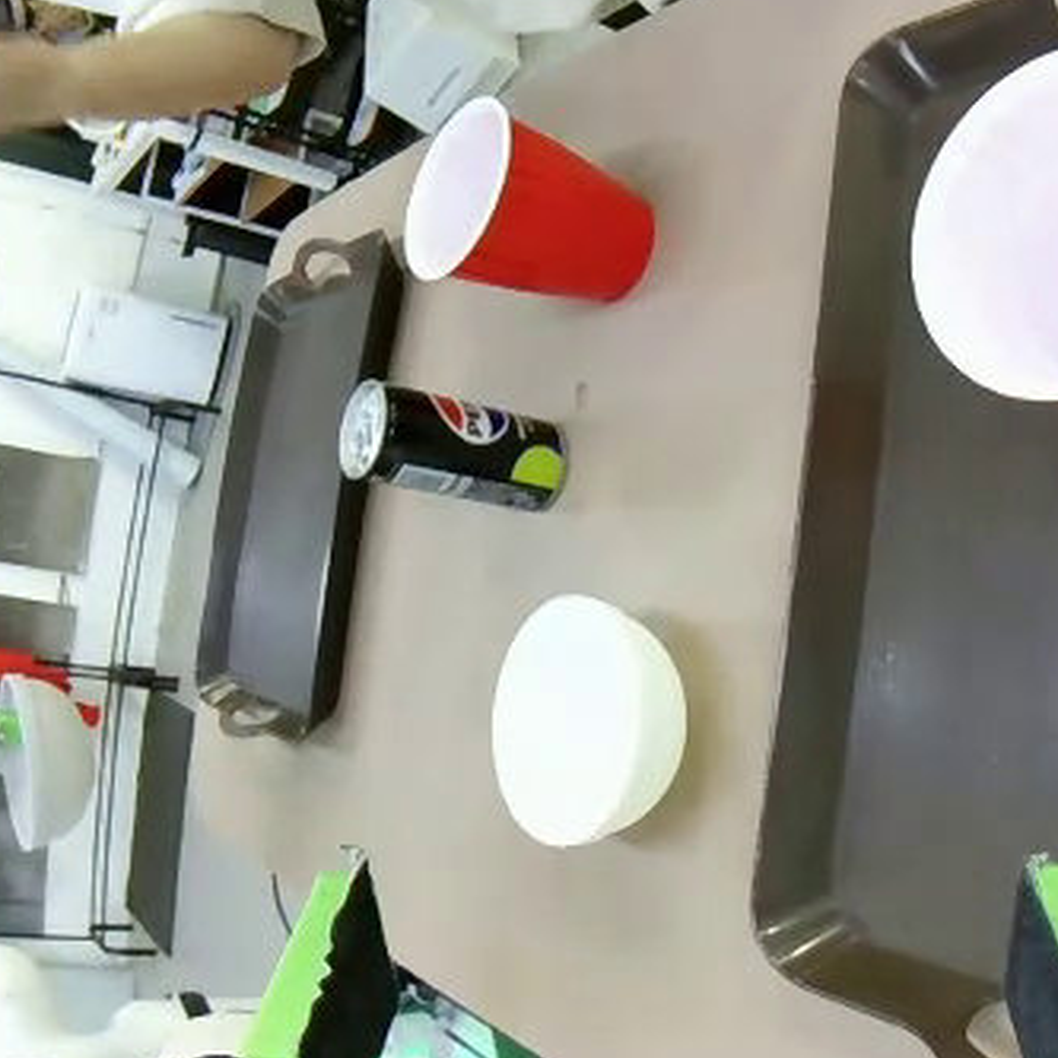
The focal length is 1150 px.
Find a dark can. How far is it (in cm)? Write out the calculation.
Location: (424, 443)
Endpoints: (341, 426), (563, 468)
Size in pixels = √((563 - 341)² + (468 - 426)²) = 226 px
Physical size ≈ 12.2 cm
Depth = focal length × physical size / size in pixels = 1150 × 12.2 / 226 = 62.1 cm
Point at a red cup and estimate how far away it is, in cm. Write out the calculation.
Location: (509, 208)
Endpoints: (522, 288), (542, 133)
Size in pixels = √((542 - 522)² + (288 - 133)²) = 156 px
Physical size ≈ 7.9 cm
Depth = focal length × physical size / size in pixels = 1150 × 7.9 / 156 = 58.2 cm
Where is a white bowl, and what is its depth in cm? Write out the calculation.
Location: (586, 706)
Endpoints: (589, 598), (589, 840)
Size in pixels = 840 - 598 = 242 px
Physical size ≈ 10.7 cm
Depth = focal length × physical size / size in pixels = 1150 × 10.7 / 242 = 50.8 cm
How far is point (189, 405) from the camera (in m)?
4.432
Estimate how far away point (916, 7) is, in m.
0.469
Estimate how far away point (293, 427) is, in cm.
92.0
